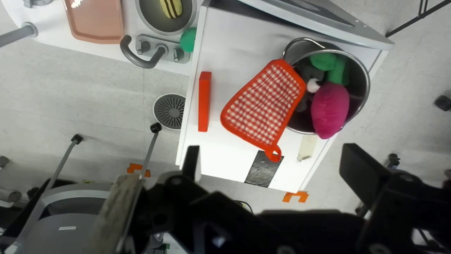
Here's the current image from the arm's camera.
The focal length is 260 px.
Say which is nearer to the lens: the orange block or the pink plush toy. pink plush toy
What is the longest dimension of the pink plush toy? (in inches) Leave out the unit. 2.9
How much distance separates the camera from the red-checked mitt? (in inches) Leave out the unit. 13.0
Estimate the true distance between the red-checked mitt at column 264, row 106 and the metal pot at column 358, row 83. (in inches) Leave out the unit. 5.0
